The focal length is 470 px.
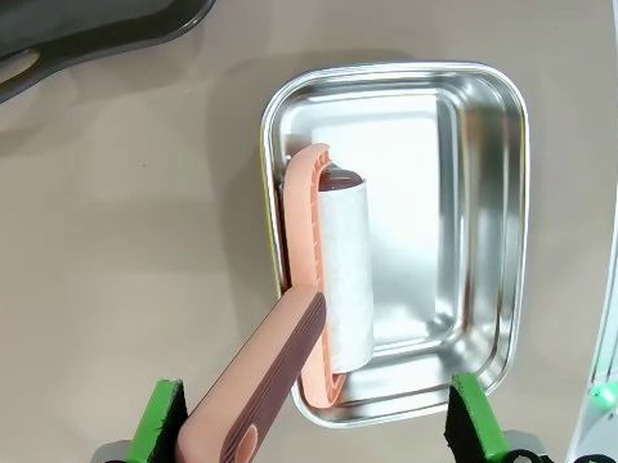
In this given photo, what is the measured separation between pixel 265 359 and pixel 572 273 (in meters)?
0.25

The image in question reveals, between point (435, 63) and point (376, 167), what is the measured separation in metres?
0.08

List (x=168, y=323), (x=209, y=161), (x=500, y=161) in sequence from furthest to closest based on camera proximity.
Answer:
(x=168, y=323), (x=209, y=161), (x=500, y=161)

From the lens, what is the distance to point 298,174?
0.20m

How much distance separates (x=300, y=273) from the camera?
0.691ft

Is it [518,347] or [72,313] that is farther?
[518,347]

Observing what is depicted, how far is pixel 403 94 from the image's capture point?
0.25 metres

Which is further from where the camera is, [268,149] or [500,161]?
[500,161]

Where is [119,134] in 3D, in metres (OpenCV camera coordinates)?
(-0.105, -0.055, 0.242)

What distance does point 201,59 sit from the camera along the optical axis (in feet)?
0.78

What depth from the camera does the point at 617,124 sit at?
0.27 meters

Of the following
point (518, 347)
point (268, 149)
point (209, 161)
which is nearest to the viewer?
point (268, 149)

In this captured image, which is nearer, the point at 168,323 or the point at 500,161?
the point at 500,161

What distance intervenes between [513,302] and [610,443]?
47.3 cm

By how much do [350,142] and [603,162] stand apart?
0.18 m

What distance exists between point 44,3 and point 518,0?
0.901 feet

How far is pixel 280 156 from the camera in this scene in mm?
211

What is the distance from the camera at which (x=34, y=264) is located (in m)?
0.26

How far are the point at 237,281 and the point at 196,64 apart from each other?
12.6 centimetres

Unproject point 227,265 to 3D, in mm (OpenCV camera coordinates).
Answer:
(-48, 20, 270)

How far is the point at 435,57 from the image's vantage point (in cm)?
25.0

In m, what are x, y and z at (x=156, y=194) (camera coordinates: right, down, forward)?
(-0.086, -0.021, 0.254)

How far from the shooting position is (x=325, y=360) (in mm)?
232
